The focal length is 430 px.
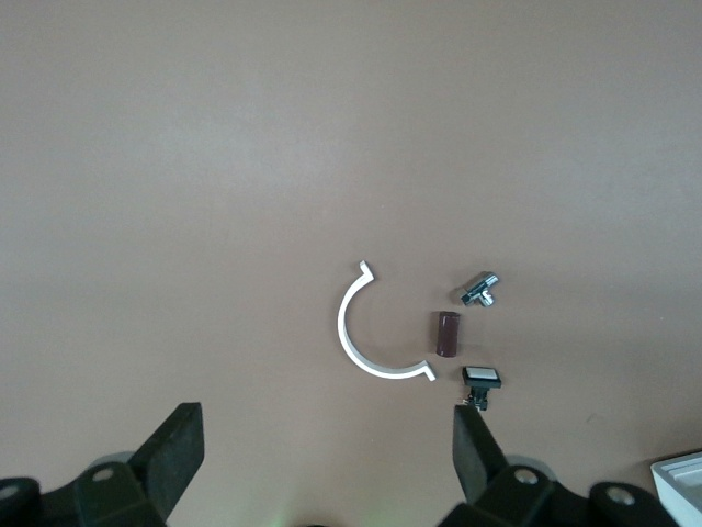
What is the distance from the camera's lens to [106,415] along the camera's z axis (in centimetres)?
68.7

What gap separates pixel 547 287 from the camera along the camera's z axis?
0.604 meters

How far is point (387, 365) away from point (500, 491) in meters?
0.546

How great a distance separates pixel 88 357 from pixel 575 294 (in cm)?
75.1

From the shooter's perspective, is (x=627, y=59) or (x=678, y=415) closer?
(x=627, y=59)

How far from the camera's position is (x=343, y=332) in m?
0.623

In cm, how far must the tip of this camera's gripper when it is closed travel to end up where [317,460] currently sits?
56.4

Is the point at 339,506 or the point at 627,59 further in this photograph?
the point at 339,506

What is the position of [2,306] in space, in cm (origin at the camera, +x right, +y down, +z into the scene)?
(-56.1, 6.1, 67.2)

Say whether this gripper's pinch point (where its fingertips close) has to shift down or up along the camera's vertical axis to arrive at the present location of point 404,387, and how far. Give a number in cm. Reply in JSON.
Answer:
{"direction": "down", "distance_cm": 11.7}

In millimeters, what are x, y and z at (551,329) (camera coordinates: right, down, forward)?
(285, 89, 613)

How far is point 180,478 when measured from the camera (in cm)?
13.4

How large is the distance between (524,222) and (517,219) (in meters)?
0.012

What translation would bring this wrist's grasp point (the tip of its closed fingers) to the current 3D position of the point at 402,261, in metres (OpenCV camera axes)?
(0.079, -0.072, 0.451)

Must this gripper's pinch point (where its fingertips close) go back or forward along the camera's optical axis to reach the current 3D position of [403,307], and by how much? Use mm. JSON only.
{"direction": "forward", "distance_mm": 460}

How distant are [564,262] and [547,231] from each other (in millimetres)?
52

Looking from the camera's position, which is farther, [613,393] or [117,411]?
[117,411]

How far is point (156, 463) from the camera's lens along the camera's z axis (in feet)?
0.380

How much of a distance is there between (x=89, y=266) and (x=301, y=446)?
0.432 metres

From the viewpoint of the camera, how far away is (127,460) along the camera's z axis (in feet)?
0.375

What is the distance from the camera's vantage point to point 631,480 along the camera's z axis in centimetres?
63.8

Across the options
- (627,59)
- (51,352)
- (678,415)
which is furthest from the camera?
(51,352)

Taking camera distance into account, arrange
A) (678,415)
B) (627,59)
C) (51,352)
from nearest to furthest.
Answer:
(627,59), (678,415), (51,352)

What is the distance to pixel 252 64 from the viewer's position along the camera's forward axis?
0.589 m

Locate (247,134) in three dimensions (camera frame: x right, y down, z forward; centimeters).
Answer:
(-15.3, -19.0, 60.4)

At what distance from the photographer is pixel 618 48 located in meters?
0.552

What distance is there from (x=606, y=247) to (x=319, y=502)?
0.583 m
